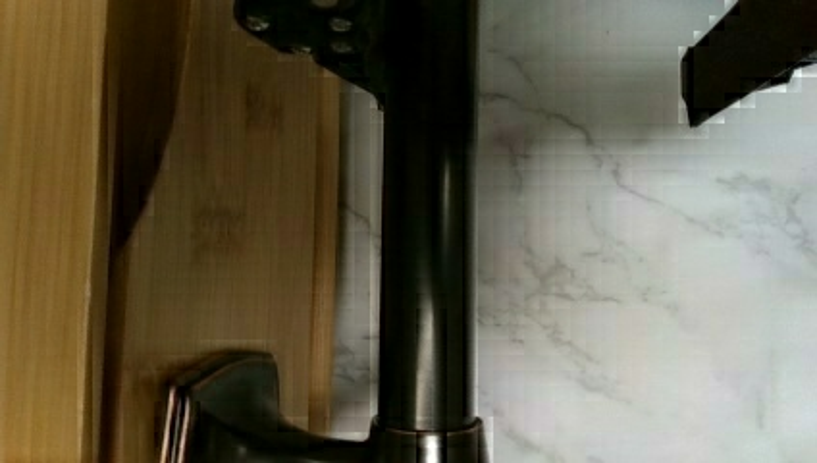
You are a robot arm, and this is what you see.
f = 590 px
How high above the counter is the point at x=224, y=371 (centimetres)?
9 centimetres
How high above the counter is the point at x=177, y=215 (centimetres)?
11 centimetres
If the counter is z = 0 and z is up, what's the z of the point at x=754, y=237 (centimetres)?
0 centimetres
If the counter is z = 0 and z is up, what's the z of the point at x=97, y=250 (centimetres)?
13 centimetres
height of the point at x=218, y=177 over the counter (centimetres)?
9 centimetres
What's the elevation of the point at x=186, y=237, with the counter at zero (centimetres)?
10 centimetres
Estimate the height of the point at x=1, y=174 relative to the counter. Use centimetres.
13 centimetres
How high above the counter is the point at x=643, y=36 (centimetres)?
0 centimetres
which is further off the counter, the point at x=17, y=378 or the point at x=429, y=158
The point at x=17, y=378
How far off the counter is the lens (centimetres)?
22 centimetres
